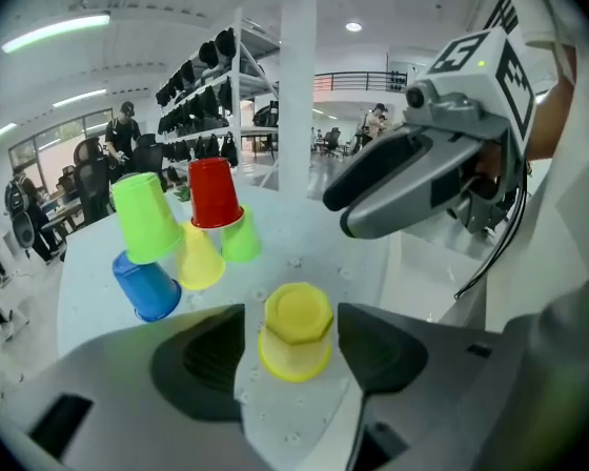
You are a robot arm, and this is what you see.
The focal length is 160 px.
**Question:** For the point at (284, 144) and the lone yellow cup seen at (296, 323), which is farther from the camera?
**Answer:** The point at (284, 144) is farther.

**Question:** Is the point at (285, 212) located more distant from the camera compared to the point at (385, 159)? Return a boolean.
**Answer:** true

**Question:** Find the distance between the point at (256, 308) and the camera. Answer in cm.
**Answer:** About 18.1 centimetres from the camera.

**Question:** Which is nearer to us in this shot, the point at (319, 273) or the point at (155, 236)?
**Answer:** The point at (155, 236), by the look of it.

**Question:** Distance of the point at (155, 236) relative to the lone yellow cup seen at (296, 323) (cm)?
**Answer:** It's about 15.0 centimetres.

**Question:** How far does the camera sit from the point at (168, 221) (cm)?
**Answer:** I'd estimate 13.8 centimetres.

